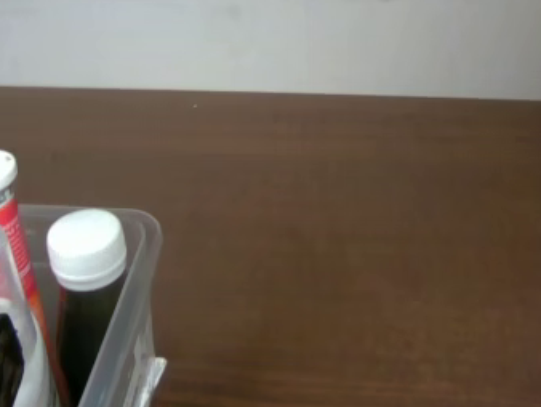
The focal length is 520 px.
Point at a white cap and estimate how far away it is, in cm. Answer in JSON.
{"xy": [87, 249], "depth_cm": 20.3}
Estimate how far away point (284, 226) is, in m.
0.401
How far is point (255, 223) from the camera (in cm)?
40.5
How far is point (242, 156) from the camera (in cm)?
49.7
